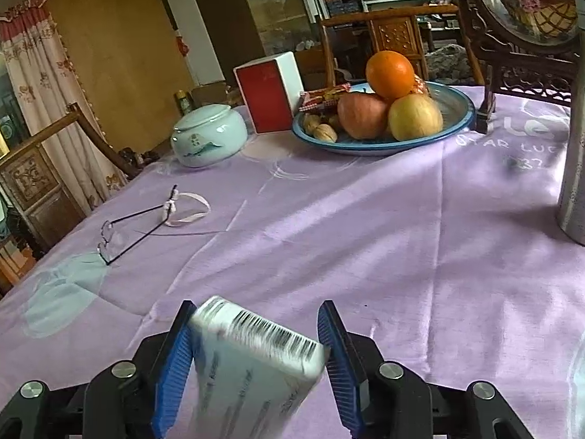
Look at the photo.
Can you estimate how wide the pale lidded jar actually is?
a) 0.137 m
b) 0.083 m
c) 0.051 m
a) 0.137 m
Depth-wise, the small white carton or the pale lidded jar: which comes first?
a) the small white carton
b) the pale lidded jar
a) the small white carton
Which sits in front relative to the camera, the pink flowered curtain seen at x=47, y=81 or the table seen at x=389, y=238?
a) the table
b) the pink flowered curtain
a) the table
